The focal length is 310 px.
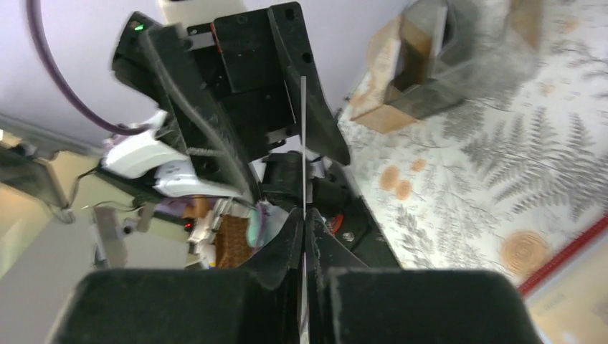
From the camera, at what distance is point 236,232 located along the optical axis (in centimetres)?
83.0

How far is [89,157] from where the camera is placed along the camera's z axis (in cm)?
69.5

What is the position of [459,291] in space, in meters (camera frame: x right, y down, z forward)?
(0.016, 0.012, 0.032)

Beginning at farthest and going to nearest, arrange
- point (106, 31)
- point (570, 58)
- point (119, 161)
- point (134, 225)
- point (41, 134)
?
point (134, 225) > point (41, 134) > point (106, 31) > point (119, 161) > point (570, 58)

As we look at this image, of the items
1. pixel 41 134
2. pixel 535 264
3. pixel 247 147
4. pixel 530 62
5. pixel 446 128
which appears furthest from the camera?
pixel 41 134

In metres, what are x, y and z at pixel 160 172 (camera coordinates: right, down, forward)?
(-0.245, -0.005, 0.517)

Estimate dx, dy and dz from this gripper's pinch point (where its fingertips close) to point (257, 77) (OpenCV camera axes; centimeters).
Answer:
(-3.5, -9.0, 7.5)

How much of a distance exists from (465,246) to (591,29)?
0.229m

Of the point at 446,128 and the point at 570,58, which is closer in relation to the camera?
the point at 570,58

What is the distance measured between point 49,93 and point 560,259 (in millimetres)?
833

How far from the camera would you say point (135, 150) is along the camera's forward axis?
16.55 inches

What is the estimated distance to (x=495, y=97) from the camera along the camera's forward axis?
1.128ft

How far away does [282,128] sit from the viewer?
0.801 feet

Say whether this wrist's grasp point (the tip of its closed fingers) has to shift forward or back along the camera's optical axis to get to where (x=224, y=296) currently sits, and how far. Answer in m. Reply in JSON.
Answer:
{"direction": "back", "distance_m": 0.117}

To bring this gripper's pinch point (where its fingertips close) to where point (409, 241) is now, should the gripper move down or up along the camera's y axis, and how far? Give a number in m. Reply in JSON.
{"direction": "down", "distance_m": 0.064}

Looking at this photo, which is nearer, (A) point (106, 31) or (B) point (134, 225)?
(A) point (106, 31)

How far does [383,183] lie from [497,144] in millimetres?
175

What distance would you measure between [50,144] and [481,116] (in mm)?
818

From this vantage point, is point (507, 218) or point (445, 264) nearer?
point (507, 218)

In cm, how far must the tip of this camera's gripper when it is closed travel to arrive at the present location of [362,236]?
33.1

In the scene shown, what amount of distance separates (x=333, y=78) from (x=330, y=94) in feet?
0.128

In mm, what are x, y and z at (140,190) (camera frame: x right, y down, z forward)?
(-277, 26, 511)

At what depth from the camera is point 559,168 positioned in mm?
263

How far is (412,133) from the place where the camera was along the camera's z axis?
0.447 m

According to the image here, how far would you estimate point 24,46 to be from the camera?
1.786 ft

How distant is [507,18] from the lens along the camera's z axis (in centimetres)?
32.6
